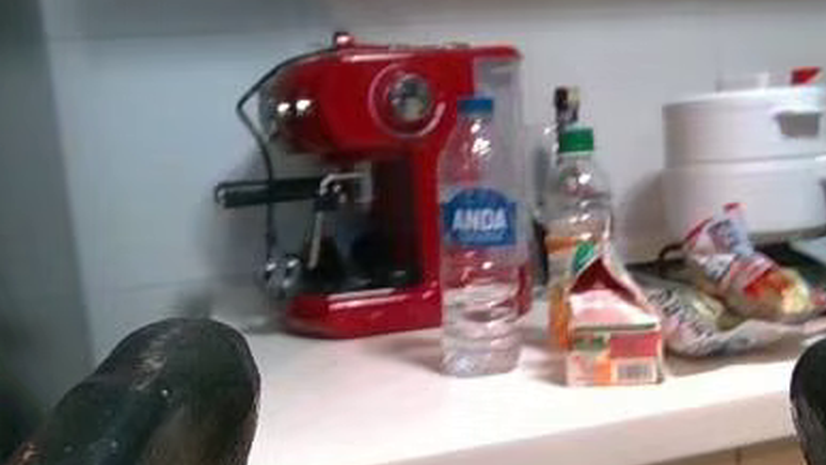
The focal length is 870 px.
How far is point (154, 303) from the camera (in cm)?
96.6
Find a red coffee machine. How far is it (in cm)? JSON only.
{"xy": [380, 188], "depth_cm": 91.4}
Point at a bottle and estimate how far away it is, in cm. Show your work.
Location: (479, 267)
Edge pixels: (478, 96), (484, 374)
Size in pixels = √((484 − 478)² + (374 − 96)²) = 278 px
Physical size ≈ 20.9 cm
Distance = focal length × physical size ÷ size in pixels = 870 × 20.9 ÷ 278 = 65.4 cm
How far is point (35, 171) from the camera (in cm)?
89.5
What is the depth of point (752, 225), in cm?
95.1
